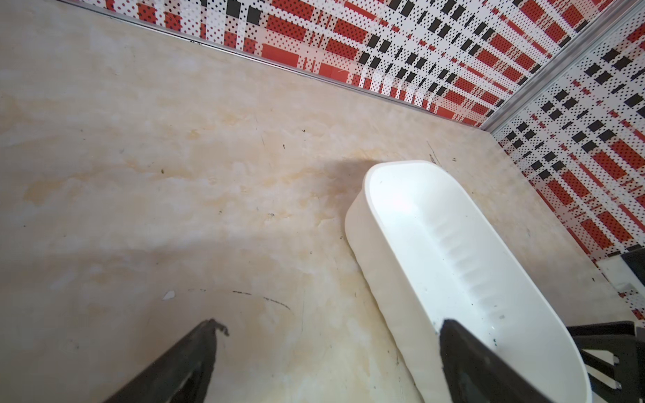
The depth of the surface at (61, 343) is 5 in.
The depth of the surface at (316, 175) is 12 in.
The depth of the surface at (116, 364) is 6 in.
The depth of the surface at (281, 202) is 10 in.
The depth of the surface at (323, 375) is 7 in.
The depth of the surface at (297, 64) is 18 in.
